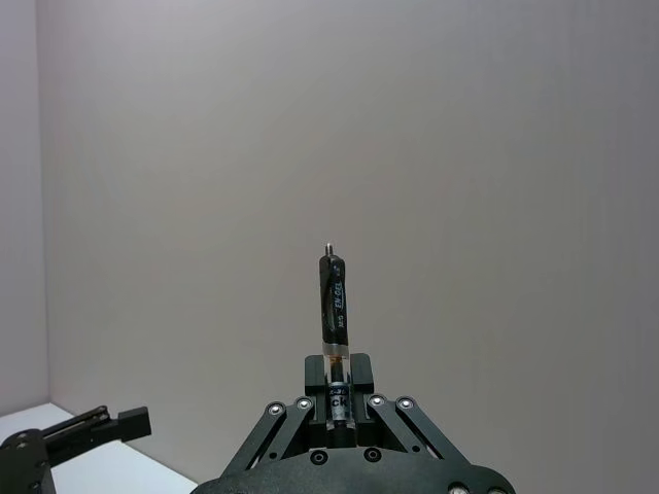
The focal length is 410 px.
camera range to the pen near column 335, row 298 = 15.0 centimeters
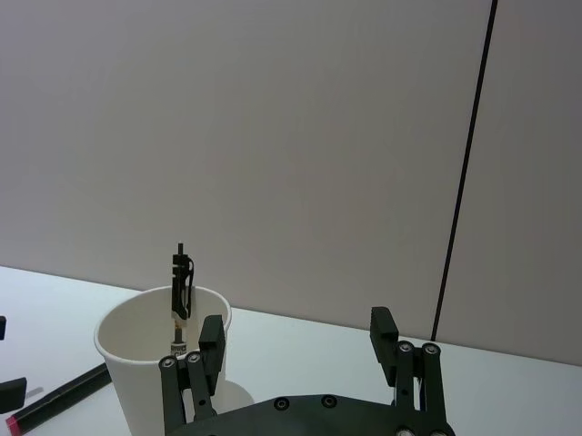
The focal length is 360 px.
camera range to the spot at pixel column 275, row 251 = 40.8 centimeters
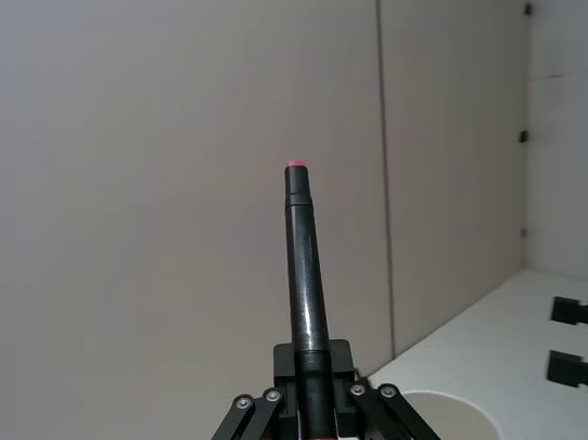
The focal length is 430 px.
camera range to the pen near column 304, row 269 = 18.7 centimeters
